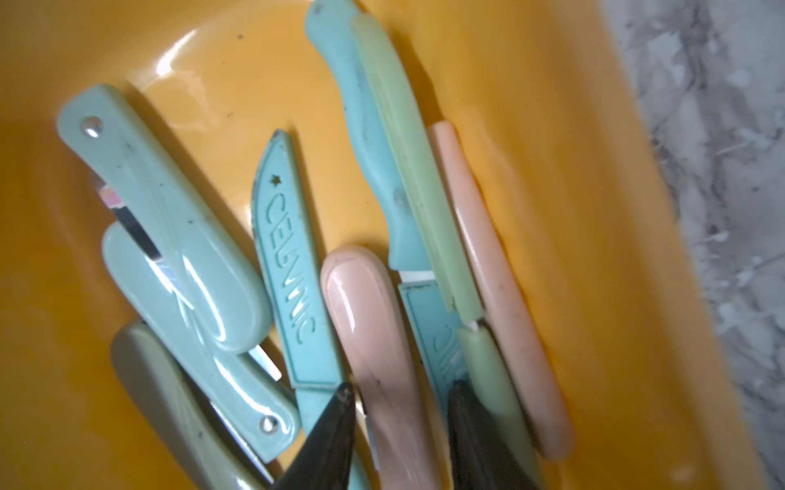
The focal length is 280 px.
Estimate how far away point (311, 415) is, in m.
0.096
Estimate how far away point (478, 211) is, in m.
0.076
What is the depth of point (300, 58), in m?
0.093
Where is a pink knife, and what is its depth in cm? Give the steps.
Location: (358, 291)
Opposite edges: (356, 378), (411, 361)
Size in pixels = √((411 − 356)² + (378 − 361)²) = 58 px
Real size ≈ 1.9 cm
Depth = focal length × real size ÷ size in pixels = 280 × 1.9 ÷ 58 = 9.2 cm
